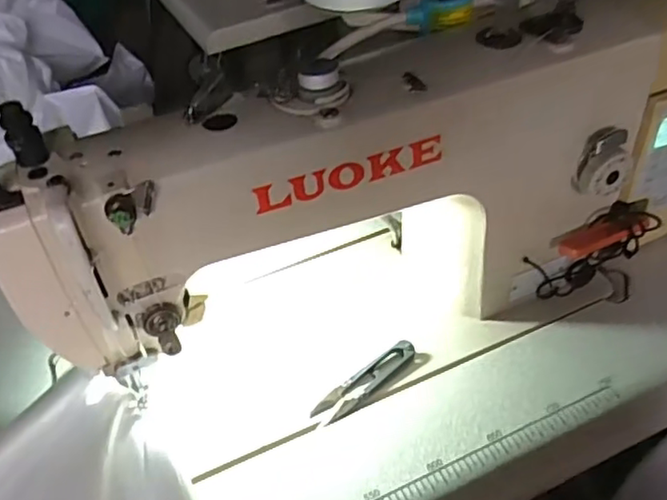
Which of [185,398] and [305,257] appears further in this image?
[305,257]

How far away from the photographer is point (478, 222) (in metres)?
0.48

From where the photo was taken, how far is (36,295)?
0.37m

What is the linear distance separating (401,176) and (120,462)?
0.963 feet

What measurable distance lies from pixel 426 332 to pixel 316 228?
0.18m

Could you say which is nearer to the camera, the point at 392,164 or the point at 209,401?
the point at 392,164

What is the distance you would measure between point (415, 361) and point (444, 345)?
0.03m

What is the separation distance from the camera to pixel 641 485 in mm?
654

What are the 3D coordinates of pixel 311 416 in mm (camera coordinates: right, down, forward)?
(-17, 130, 488)

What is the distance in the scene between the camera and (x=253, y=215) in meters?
0.40

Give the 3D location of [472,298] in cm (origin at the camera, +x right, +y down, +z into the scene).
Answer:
(11.6, 4.1, 53.4)

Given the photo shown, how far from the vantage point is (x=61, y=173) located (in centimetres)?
36.5

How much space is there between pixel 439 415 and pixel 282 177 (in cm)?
22.2

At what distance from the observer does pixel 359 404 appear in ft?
1.61

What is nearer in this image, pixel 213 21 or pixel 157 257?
pixel 157 257

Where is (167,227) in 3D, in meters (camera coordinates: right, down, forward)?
(-0.098, -0.013, 0.377)

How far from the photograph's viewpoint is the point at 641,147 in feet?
1.62

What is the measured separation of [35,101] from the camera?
112.8 cm

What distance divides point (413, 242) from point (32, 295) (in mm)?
339

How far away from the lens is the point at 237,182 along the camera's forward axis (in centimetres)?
38.1

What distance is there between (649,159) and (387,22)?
230 millimetres

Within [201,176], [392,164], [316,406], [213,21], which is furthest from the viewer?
[213,21]

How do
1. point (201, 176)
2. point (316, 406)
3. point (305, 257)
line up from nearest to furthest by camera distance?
point (201, 176), point (316, 406), point (305, 257)
